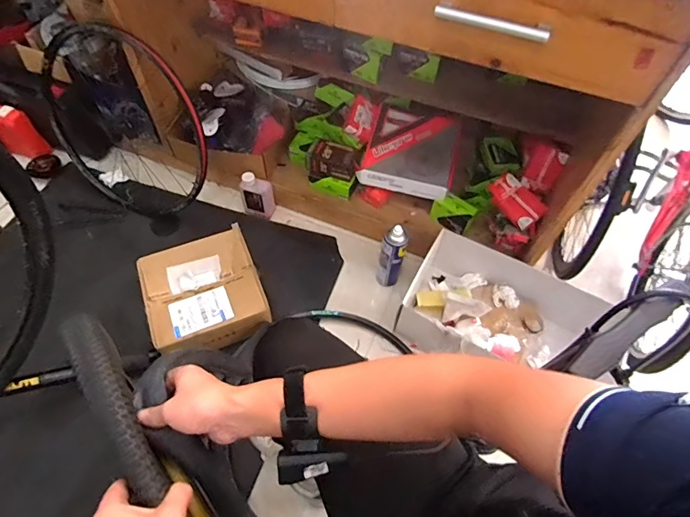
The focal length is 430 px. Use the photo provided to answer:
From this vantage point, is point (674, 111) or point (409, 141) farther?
point (674, 111)

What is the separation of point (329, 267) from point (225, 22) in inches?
31.94

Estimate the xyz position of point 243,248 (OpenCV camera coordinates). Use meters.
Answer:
(-0.275, -0.027, 1.164)

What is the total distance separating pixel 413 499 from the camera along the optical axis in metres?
0.495

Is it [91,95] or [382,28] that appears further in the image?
[91,95]

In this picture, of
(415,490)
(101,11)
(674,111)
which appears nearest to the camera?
(415,490)

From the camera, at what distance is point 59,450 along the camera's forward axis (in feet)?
3.692

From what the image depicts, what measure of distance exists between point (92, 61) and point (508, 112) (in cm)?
121.9

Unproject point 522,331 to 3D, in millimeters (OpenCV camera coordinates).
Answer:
(473, 193, 1145)

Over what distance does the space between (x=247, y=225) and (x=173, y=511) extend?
104.2cm

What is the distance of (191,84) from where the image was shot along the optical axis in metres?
1.324

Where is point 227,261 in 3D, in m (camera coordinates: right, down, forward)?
(-0.313, 0.008, 1.143)

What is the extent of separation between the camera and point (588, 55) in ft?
2.288

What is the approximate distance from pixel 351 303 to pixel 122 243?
0.732 metres

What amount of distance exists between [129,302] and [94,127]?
0.581m

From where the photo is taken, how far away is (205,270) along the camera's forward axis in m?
1.126

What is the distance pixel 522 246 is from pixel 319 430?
92.7 cm

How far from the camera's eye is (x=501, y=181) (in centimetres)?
111.7

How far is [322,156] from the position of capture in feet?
4.039

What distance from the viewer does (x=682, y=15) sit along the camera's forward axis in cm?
59.3

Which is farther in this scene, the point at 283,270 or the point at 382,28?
the point at 283,270

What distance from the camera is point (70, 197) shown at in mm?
1488

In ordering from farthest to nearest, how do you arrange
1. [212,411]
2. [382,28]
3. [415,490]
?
1. [382,28]
2. [415,490]
3. [212,411]
